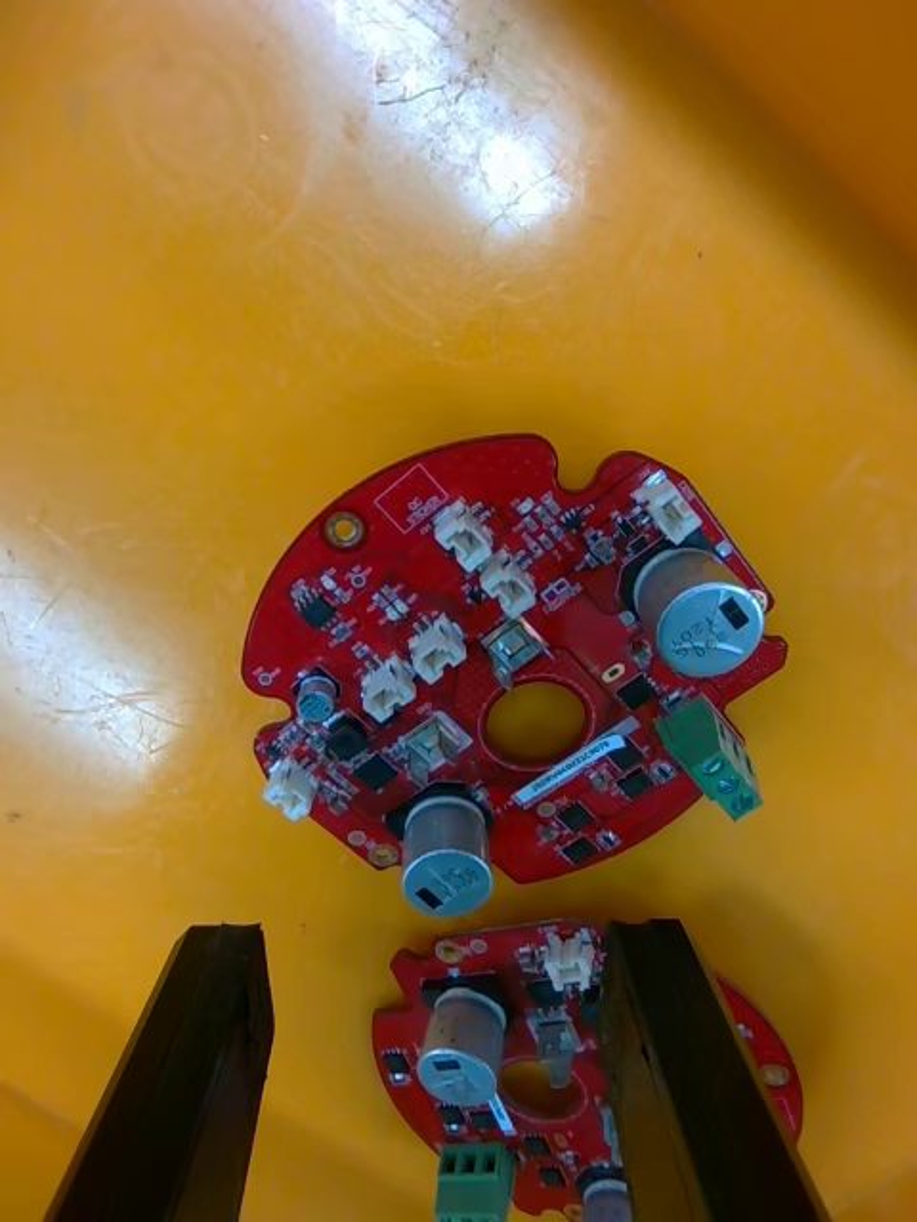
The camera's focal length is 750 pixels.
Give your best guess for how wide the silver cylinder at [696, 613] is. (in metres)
Best guess: 0.020 metres.
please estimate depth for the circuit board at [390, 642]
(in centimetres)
It's about 12.7 centimetres away.
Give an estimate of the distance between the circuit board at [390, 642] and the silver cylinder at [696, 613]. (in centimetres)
The distance is about 4.9 centimetres.
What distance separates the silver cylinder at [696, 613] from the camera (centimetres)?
Somewhere near 10.8 centimetres.
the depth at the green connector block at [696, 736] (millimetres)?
Looks like 129 millimetres.
